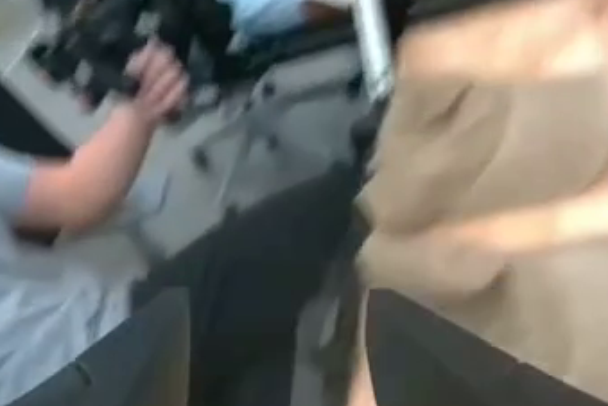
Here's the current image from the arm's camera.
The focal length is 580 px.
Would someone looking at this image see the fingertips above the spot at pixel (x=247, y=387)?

yes

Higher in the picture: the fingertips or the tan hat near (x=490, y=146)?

the tan hat near (x=490, y=146)

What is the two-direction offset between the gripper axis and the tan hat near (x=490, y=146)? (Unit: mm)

right by 202 millimetres / down by 60 millimetres

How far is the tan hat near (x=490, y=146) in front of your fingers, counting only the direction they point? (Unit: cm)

about 36.8 centimetres

